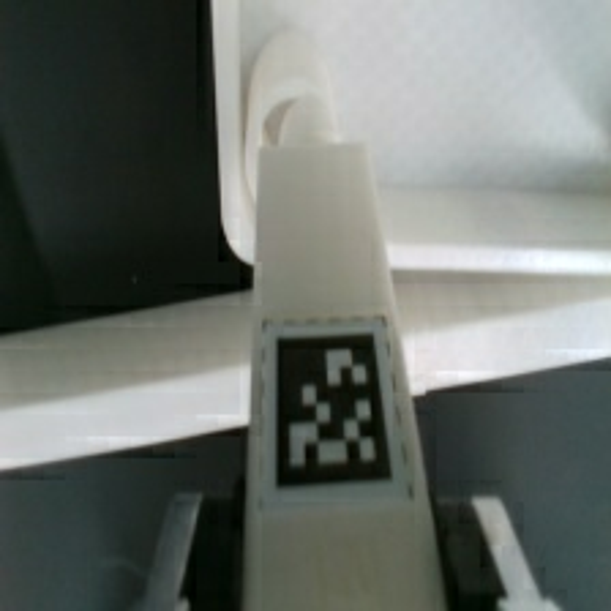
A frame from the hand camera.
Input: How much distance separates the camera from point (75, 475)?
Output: Maybe 9.6 inches.
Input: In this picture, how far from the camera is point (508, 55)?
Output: The camera is 6.7 inches from point (508, 55).
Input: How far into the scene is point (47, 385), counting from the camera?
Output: I'd say 7.5 inches.
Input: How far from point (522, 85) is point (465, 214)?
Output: 1.4 inches
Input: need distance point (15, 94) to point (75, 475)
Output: Close to 5.1 inches.
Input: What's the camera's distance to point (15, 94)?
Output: That's 6.6 inches.
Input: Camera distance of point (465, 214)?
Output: Approximately 7.1 inches.
